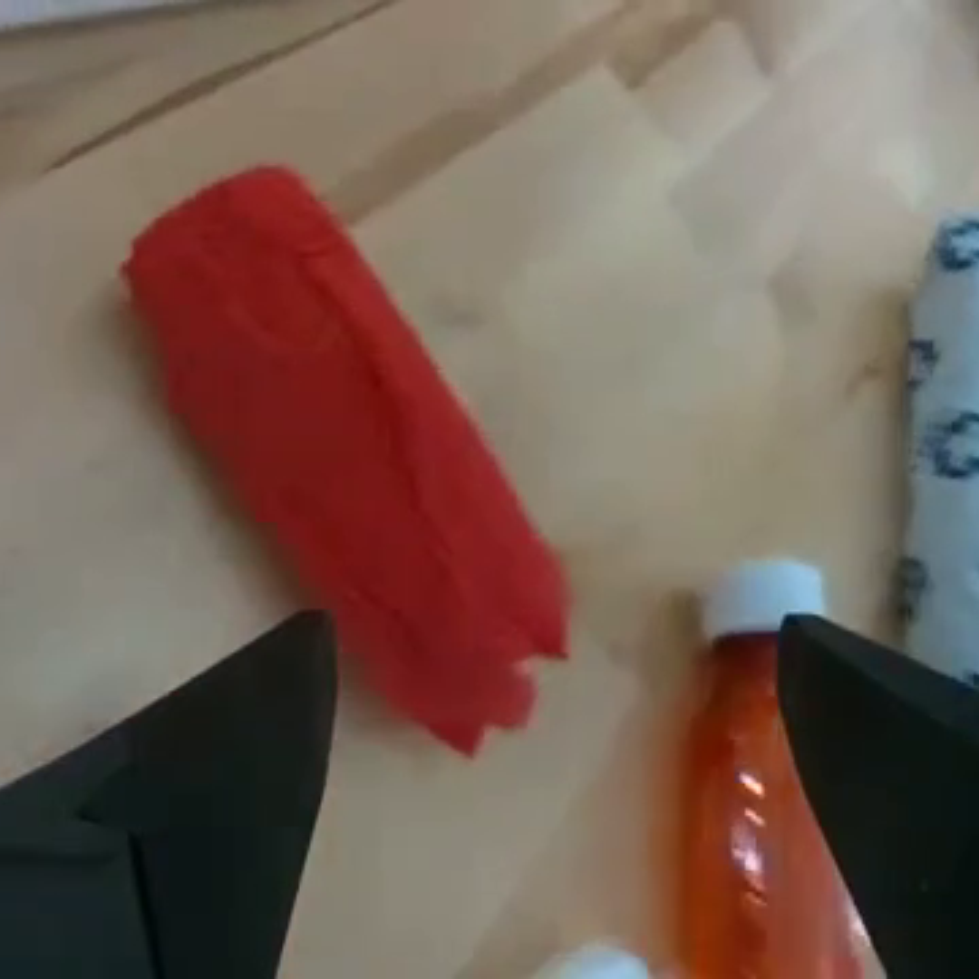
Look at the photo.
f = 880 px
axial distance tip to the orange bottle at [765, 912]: 2.7 in
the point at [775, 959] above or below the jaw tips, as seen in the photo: below
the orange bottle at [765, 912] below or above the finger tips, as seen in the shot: below
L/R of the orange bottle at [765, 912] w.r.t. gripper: right
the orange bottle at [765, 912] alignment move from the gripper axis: right by 2.3 in, then down by 4.4 in
